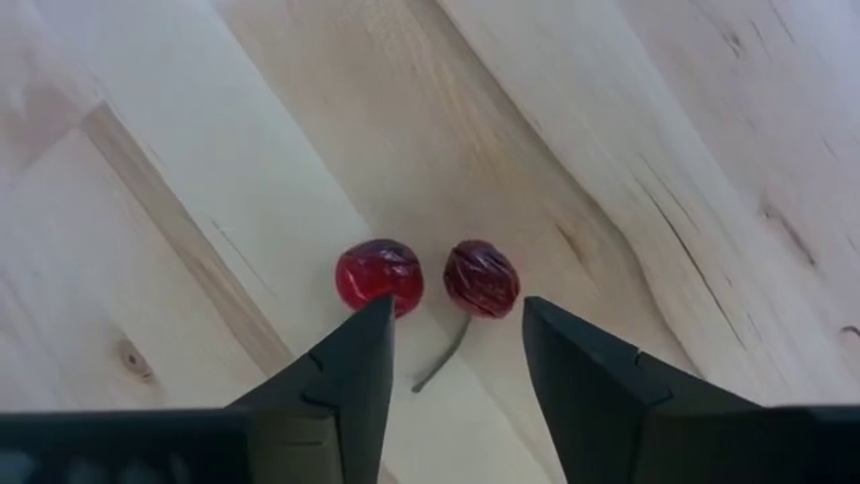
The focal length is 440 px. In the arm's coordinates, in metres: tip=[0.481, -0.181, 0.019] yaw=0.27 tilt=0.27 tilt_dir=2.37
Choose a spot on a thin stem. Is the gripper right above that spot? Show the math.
Thin stem: at (437, 363)
Spot straight below the gripper: (471, 308)
Error right in the image ≈ -0.011 m
Error up in the image ≈ -0.022 m
Image right, in the arm's axes = (cos(yaw), sin(yaw)) = (cos(0.27), sin(0.27)) = (0.964, 0.267)
Image up, in the arm's axes = (-sin(yaw), cos(yaw)) = (-0.267, 0.964)
Move = error right × image right + error up × image up = -0.011 × (0.964, 0.267) + (-0.022) × (-0.267, 0.964) = (-0.005, -0.024) m
Target = tip + move = (0.481, -0.181) + (-0.005, -0.024) = (0.476, -0.205) m
Distance to move = √((-0.005)² + (-0.024)²) = 0.025 m
Lined up (within 0.02 m)? 0.025 ≥ 0.02, so no
